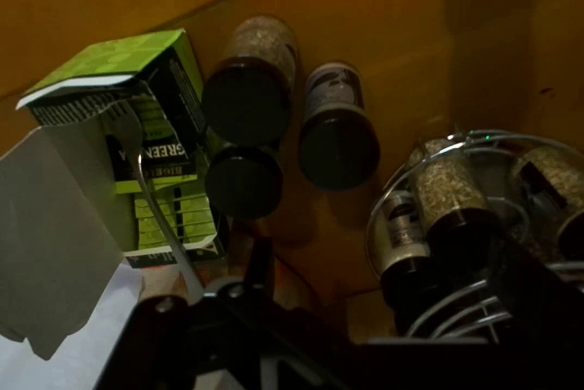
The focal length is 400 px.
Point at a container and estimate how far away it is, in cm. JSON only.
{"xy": [338, 145], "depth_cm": 21.0}
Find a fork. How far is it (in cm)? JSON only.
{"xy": [122, 118], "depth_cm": 26.0}
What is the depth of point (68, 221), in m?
0.234
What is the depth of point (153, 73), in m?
0.210
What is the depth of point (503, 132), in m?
0.286
